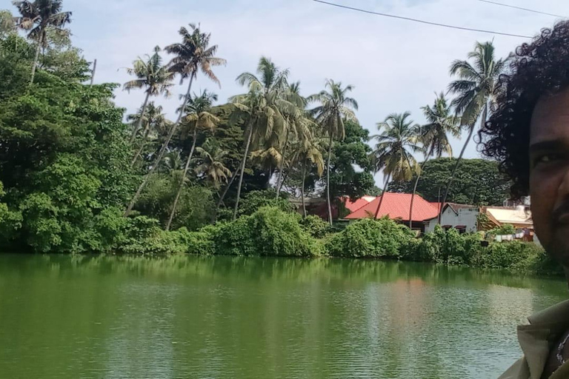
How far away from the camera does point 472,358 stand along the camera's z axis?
8.36 metres

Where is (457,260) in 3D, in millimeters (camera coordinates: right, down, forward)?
(7591, 3105, 25109)

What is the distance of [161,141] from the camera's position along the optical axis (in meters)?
33.2

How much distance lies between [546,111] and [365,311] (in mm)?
11324

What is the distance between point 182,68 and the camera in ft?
78.0

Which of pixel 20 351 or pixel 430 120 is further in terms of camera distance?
pixel 430 120

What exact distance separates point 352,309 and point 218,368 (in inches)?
222

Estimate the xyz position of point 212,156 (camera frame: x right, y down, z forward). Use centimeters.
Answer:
(-380, -173, 3008)

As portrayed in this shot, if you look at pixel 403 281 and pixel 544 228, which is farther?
pixel 403 281

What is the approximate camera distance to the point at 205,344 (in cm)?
812

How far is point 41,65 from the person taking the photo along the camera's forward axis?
22.6 meters

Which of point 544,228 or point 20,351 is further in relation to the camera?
point 20,351

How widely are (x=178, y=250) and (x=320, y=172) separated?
8.37 m

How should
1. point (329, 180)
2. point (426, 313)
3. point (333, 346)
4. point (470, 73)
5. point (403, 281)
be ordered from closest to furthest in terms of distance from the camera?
point (333, 346), point (426, 313), point (403, 281), point (470, 73), point (329, 180)

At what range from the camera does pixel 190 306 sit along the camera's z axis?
11398 millimetres

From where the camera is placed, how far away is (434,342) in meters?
9.38

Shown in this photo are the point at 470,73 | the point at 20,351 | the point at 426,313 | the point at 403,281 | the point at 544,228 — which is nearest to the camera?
the point at 544,228

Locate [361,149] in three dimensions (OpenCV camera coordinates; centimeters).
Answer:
(438, -231, 3269)

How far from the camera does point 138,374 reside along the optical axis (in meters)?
6.58

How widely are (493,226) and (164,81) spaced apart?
17593 mm

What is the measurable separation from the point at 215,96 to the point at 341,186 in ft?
30.5

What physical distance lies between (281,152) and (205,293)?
17.8 meters

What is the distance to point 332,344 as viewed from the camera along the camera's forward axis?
8.66 meters
